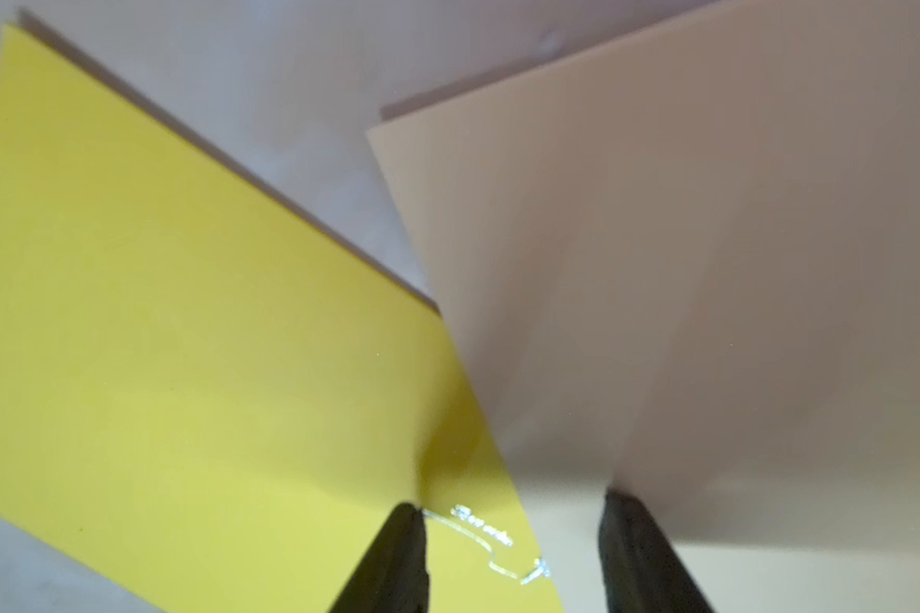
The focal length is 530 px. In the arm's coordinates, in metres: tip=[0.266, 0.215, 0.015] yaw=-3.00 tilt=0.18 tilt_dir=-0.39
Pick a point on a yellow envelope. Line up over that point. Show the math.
Yellow envelope: at (202, 393)
Where the gripper would land: (523, 501)
Error right in the image ≈ -0.063 m
Error up in the image ≈ 0.017 m
Image right, in the arm's axes = (cos(yaw), sin(yaw)) = (cos(-3.00), sin(-3.00)) = (-0.990, -0.141)
Image up, in the arm's axes = (-sin(yaw), cos(yaw)) = (0.141, -0.990)
Move = error right × image right + error up × image up = -0.063 × (-0.990, -0.141) + 0.017 × (0.141, -0.990) = (0.065, -0.008) m
New position = tip + move = (0.266, 0.215) + (0.065, -0.008) = (0.331, 0.207) m
Length of the move = √(0.065² + (-0.008)²) = 0.065 m
Lined up already (within 0.02 m)? 0.065 ≥ 0.02, so no
